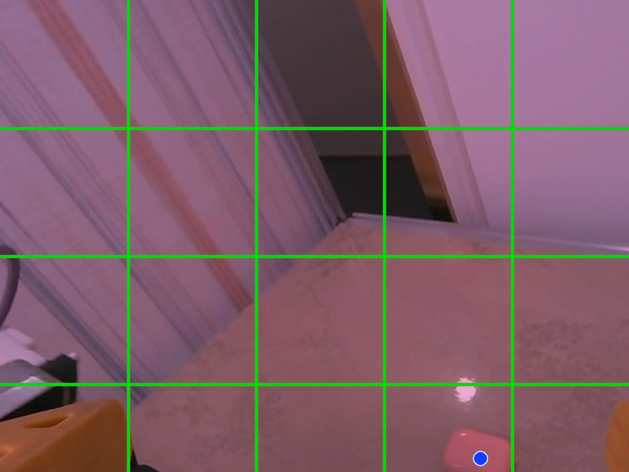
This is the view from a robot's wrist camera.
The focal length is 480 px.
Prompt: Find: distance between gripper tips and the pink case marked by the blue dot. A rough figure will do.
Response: 37 cm

